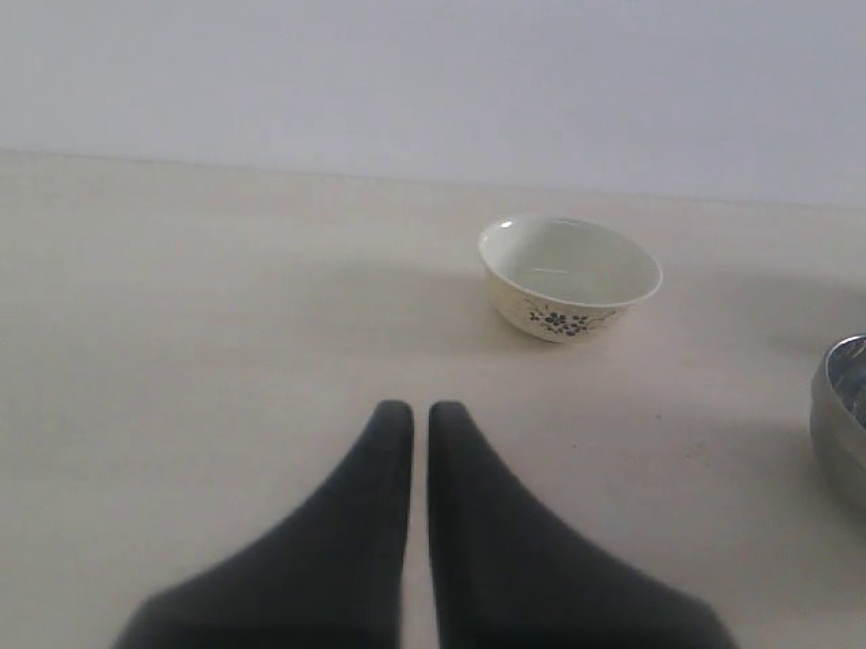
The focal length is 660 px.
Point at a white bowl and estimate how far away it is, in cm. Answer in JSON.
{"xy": [570, 277], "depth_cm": 51.8}
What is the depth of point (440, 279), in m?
0.527
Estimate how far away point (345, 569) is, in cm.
6.3
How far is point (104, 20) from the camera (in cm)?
60.8
